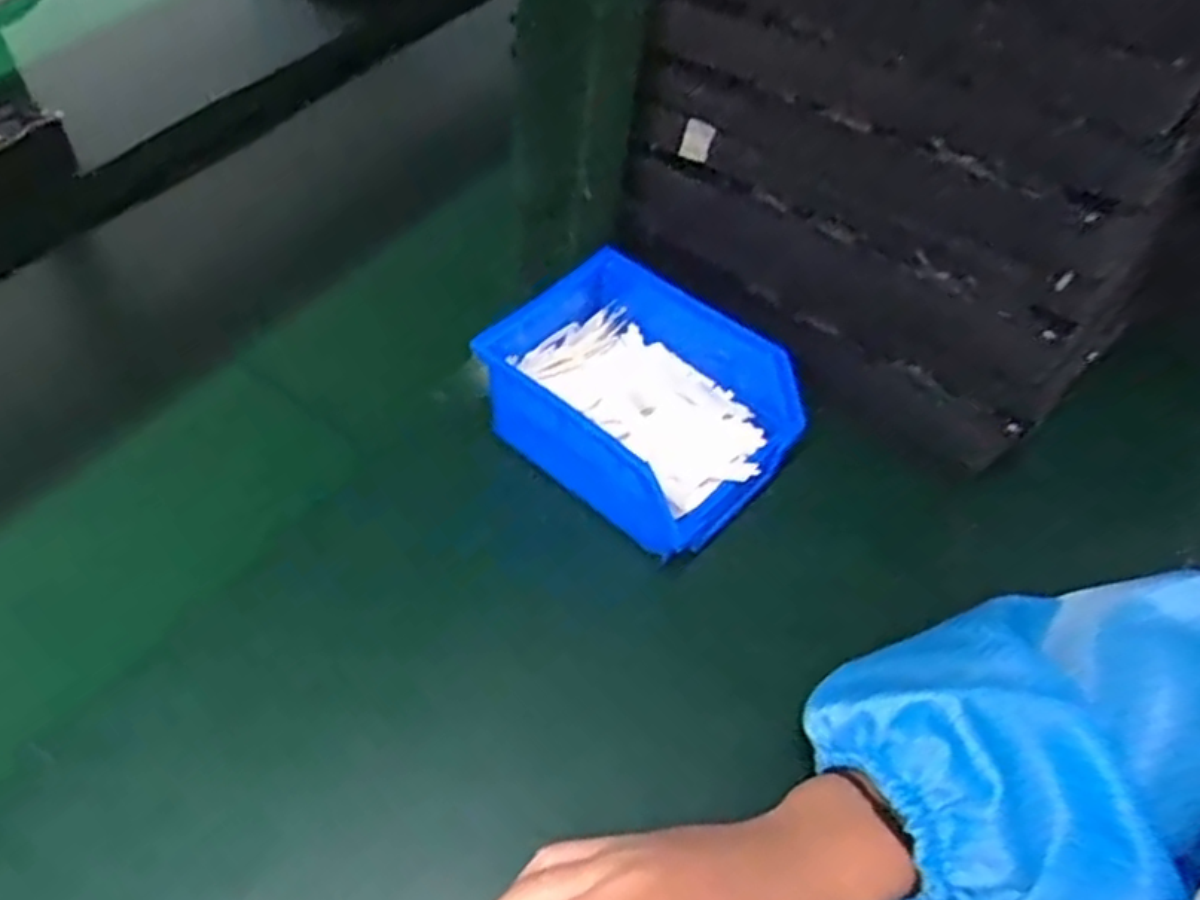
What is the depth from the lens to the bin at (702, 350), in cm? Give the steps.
Edges: (522, 305), (763, 490)
True size parallel to the image plane ≈ 15.6 cm
Apparent size = √((763 - 522)² + (490 - 305)²) = 304 px
Focal length ≈ 870 px
Depth = focal length · true size / apparent size = 870 · 15.6 / 304 = 44.6 cm
